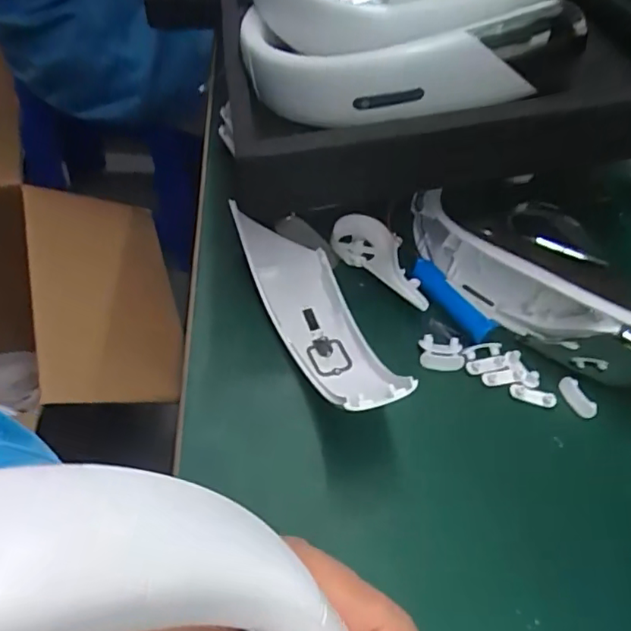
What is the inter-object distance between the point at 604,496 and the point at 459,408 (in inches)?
3.64

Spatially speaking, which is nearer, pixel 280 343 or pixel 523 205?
pixel 280 343

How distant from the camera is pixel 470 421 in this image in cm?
34.7

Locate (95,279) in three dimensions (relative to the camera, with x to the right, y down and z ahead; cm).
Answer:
(-39.2, -6.4, 102.2)

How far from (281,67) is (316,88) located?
27 millimetres

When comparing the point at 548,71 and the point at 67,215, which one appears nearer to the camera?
the point at 548,71

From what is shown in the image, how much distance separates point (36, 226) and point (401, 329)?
84.6 centimetres

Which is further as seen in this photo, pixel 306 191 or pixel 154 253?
pixel 154 253

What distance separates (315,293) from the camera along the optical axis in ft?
1.228

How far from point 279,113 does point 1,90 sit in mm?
1067

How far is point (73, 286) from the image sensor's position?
1035 millimetres

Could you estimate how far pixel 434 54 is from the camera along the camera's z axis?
0.309 m

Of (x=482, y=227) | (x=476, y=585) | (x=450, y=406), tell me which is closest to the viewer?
(x=476, y=585)

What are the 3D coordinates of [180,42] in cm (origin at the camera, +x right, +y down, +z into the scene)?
(-20.0, -40.2, 84.4)

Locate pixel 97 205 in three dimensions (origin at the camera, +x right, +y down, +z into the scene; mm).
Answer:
(-379, -192, 994)

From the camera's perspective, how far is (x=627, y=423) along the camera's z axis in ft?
1.144

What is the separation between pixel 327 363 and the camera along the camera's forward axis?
1.150 ft

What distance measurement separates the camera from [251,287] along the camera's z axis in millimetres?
373

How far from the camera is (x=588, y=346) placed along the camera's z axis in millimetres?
366

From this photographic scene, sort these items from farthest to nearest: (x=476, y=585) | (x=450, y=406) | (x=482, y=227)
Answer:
1. (x=482, y=227)
2. (x=450, y=406)
3. (x=476, y=585)

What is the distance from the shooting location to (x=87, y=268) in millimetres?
1017

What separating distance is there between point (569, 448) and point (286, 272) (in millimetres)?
205

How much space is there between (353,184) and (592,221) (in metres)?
0.238
